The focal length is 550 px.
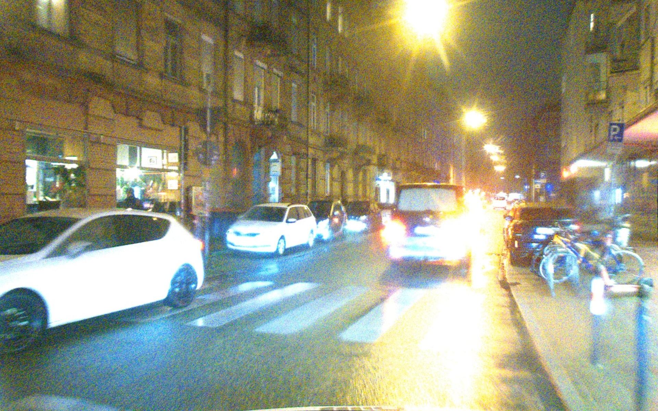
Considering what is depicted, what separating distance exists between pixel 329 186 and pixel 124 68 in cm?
2040

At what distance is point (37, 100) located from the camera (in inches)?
529

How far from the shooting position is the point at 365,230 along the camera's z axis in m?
26.1

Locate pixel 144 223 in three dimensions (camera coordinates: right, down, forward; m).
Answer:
(-2.52, 0.28, 7.34)

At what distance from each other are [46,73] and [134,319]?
903 centimetres

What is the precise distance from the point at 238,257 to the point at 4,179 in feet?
19.4

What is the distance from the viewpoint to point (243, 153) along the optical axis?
24339mm

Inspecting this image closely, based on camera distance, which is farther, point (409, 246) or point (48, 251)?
point (409, 246)

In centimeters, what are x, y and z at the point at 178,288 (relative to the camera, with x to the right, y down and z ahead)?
(-218, 116, 775)

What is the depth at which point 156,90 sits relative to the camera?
59.2ft

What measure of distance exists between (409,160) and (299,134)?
34368 mm

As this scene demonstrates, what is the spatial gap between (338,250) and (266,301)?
8904 millimetres

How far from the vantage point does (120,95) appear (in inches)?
644

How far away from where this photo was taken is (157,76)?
18.0 m

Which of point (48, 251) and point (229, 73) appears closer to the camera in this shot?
point (48, 251)

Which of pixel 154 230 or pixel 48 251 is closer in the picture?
pixel 48 251

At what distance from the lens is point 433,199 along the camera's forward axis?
1231 centimetres

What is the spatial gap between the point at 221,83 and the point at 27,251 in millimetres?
16873

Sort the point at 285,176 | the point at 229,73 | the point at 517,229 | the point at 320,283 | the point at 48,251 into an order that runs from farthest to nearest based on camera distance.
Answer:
the point at 285,176, the point at 229,73, the point at 517,229, the point at 320,283, the point at 48,251

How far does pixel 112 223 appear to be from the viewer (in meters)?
6.95

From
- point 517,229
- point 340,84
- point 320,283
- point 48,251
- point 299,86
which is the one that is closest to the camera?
point 48,251

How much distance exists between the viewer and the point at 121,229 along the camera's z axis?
23.0 feet

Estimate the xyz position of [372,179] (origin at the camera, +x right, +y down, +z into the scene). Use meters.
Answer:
(3.14, -1.75, 45.49)
